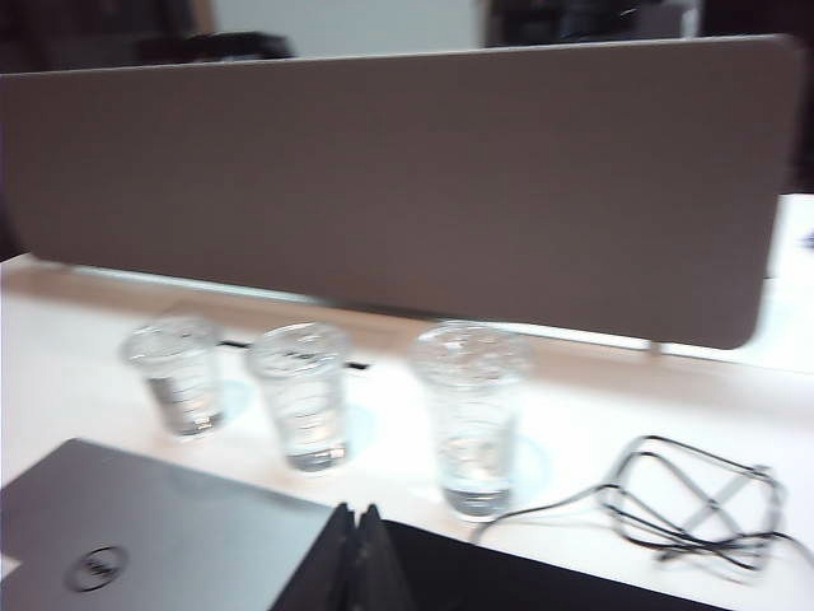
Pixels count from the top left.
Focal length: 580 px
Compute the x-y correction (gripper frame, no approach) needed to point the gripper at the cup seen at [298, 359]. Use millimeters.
left: 100 mm, down: 226 mm

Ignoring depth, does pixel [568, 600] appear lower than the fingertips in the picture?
yes

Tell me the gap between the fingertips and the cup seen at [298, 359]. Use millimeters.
423 mm

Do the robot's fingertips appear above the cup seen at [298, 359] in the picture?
no

